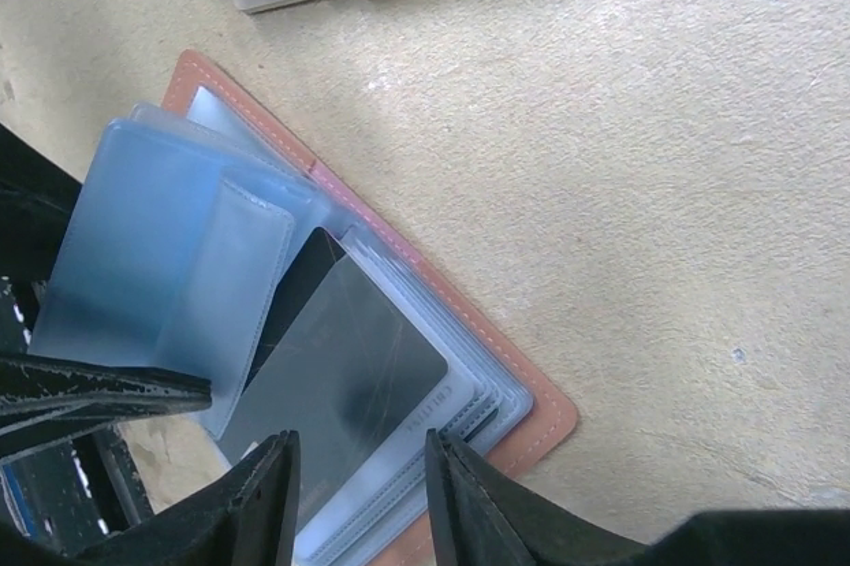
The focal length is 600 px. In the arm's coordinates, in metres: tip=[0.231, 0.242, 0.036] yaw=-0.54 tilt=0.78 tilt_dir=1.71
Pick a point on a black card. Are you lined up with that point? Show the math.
Black card: at (350, 368)
Going straight down, the gripper lands at: (395, 439)
Offset right in the image ≈ -0.014 m
Offset up in the image ≈ 0.018 m
Image right, in the arm's axes = (cos(yaw), sin(yaw)) = (cos(-0.54), sin(-0.54)) = (0.858, -0.514)
Image up, in the arm's axes = (-sin(yaw), cos(yaw)) = (0.514, 0.858)
Move = offset right × image right + offset up × image up = -0.014 × (0.858, -0.514) + 0.018 × (0.514, 0.858) = (-0.003, 0.023) m
Goal = tip + move = (0.231, 0.242) + (-0.003, 0.023) = (0.228, 0.265) m
Distance to move = √((-0.003)² + 0.023²) = 0.023 m
Lined up (within 0.02 m)? 0.023 ≥ 0.02, so no
